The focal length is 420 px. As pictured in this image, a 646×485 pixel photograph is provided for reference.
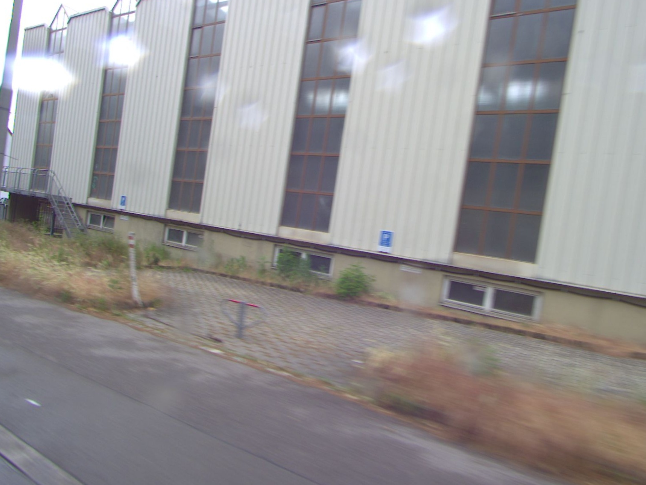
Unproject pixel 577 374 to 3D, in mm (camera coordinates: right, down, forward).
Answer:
(3856, 1917, 6228)

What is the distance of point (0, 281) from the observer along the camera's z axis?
7.99 m

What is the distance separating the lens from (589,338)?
865cm

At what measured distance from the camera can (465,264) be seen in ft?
35.1

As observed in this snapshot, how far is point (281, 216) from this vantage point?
1414 centimetres

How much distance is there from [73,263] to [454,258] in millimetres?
9090

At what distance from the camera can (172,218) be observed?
17030 millimetres

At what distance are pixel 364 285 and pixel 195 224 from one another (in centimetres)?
766

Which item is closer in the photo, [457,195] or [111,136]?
[457,195]

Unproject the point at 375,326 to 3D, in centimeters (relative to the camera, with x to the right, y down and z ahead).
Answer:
(103, 159, 823)

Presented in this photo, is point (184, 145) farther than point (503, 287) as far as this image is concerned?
Yes

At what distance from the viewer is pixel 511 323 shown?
9.79 m

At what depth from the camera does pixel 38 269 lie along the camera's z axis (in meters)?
8.90

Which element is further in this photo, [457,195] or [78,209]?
[78,209]

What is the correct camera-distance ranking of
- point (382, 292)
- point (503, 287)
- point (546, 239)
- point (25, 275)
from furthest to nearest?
1. point (382, 292)
2. point (503, 287)
3. point (546, 239)
4. point (25, 275)

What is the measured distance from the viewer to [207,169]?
631 inches

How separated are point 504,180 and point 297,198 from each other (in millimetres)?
6367

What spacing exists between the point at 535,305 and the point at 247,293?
713 cm

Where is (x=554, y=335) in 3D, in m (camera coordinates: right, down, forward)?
(5.01, 1.94, 8.91)

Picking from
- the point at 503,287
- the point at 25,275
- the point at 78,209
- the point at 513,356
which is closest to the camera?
the point at 513,356

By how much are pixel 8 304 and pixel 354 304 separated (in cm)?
737

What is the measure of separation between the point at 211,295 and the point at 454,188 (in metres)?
6.66

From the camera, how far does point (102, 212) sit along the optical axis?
1988 centimetres
